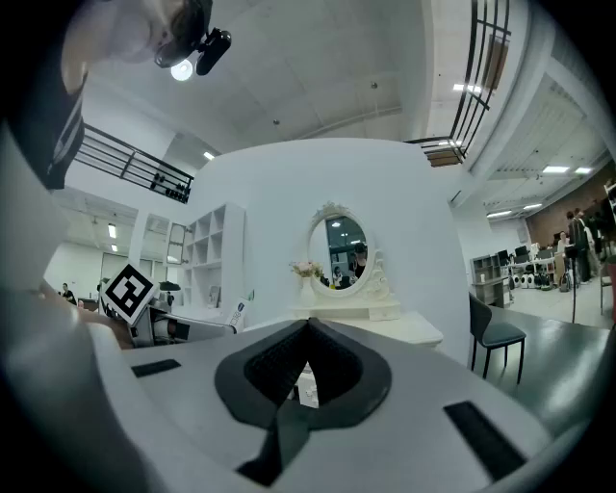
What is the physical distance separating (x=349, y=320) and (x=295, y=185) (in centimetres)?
126.2

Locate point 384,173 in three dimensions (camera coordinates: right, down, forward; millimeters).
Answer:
(615, -583, 1030)

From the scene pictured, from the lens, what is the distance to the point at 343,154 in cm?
123.5

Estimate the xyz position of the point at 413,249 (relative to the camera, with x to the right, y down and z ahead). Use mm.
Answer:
(695, 27, 843)

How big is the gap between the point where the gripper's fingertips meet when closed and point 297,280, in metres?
1.06

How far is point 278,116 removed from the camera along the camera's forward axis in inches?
149.07

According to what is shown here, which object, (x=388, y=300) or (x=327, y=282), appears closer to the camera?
(x=388, y=300)

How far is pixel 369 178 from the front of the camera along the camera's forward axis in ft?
3.53

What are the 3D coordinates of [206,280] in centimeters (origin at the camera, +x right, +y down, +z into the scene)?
(-132.1, 45.3, 163.3)

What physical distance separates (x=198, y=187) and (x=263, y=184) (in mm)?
2159

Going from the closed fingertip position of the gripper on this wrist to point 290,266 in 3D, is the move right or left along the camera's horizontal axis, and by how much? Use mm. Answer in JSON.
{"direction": "left", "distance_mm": 128}

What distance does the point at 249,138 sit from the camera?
4279 mm

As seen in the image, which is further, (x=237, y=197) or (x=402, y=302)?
(x=237, y=197)

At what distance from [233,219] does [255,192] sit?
1.407 ft

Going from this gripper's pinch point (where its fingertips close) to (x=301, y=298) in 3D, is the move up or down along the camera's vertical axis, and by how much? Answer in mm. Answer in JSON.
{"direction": "down", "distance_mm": 304}

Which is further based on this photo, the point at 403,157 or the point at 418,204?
the point at 403,157

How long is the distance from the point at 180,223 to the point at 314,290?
2132 mm

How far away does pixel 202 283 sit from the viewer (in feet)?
5.21

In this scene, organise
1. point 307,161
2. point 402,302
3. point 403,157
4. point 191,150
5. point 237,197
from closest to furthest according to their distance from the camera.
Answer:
point 402,302 → point 403,157 → point 307,161 → point 237,197 → point 191,150

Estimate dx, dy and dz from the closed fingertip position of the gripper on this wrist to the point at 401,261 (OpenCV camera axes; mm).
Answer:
(621, 50, 753)

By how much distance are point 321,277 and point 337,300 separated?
22.0 centimetres

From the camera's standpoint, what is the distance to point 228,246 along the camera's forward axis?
1343 mm

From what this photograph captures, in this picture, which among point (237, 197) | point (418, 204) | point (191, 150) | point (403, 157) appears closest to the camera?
point (418, 204)

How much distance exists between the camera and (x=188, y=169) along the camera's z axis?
3.80 m

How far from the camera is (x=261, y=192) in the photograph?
157.9cm

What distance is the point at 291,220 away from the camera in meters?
1.30

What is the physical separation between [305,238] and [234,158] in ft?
7.07
